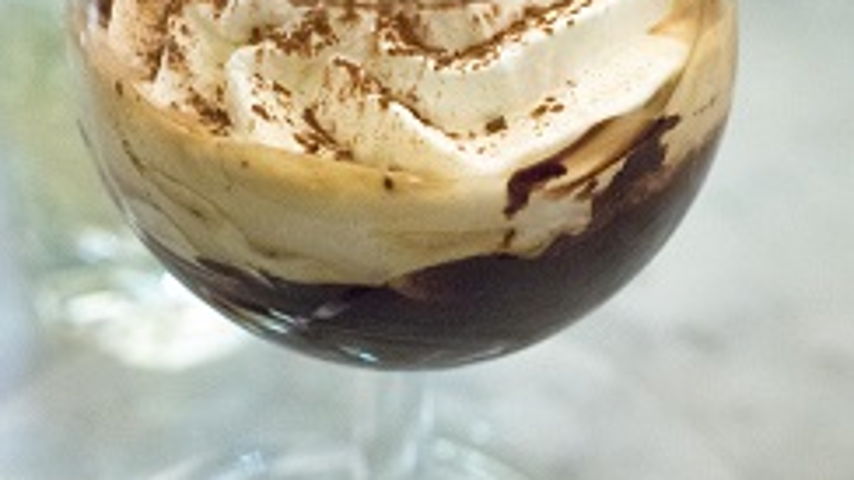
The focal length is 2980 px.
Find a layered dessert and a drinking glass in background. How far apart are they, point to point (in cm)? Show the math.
Layered dessert: pixel (400, 82), depth: about 34.5 cm
Drinking glass in background: pixel (33, 85), depth: about 46.7 cm
Offset in the image plane: about 5.7 cm
Depth offset = 46.7 - 34.5 = 12.2 cm
Total distance = sqrt(offset in the image plane^2 + depth offset^2) = sqrt(5.7^2 + 12.2^2) = 13.5 cm
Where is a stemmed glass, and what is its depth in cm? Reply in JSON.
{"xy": [397, 236], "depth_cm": 34.8}
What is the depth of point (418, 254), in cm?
35.1
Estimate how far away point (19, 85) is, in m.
0.47
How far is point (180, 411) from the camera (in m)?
0.46
